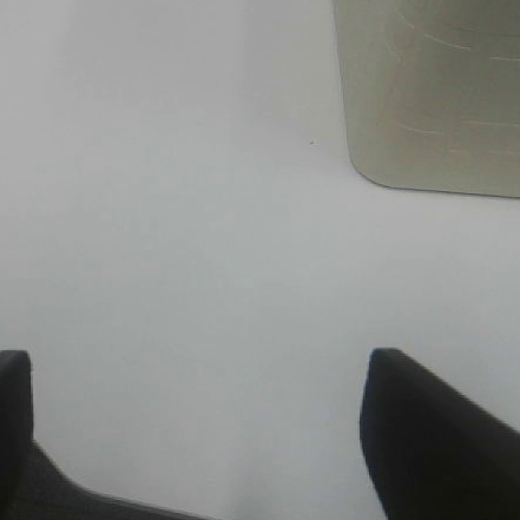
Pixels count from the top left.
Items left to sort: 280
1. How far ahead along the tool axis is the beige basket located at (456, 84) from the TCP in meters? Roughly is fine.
~0.23 meters.
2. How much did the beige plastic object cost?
Can't tell from the photo
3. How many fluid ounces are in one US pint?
There are 16 US fluid ounces in one US pint.
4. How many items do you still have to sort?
280 items
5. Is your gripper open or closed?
Open
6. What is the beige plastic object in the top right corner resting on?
A plain white surface
